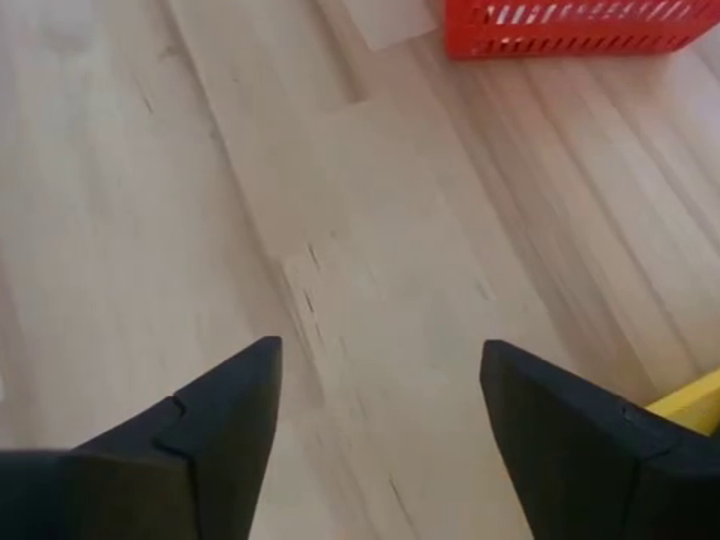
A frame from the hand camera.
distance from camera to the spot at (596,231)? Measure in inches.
The depth is 9.4 in.
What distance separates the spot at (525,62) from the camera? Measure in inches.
Depth: 10.5 in.
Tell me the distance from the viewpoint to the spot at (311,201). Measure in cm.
Looks like 24.4 cm.
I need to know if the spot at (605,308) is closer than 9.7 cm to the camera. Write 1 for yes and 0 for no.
0
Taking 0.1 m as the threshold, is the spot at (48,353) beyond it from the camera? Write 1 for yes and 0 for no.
1
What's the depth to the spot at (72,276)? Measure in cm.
23.4 cm.
